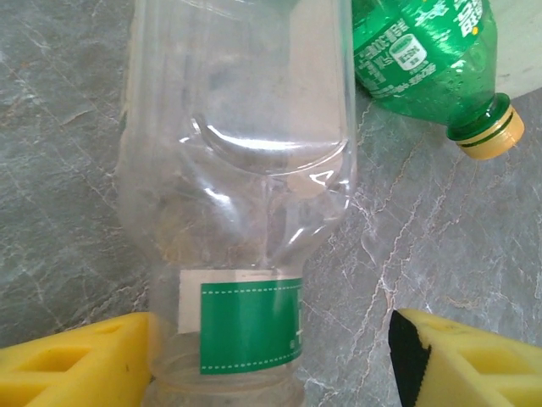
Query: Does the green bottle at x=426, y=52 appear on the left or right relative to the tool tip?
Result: Right, as far as I can tell.
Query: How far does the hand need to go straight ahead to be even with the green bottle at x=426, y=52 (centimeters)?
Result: 8.3cm forward.
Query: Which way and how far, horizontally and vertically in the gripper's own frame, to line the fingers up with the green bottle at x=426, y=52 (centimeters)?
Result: It's 6.4cm right and 6.9cm up in the gripper's frame.
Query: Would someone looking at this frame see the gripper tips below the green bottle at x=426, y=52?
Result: Yes.
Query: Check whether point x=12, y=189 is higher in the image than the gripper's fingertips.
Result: Yes.
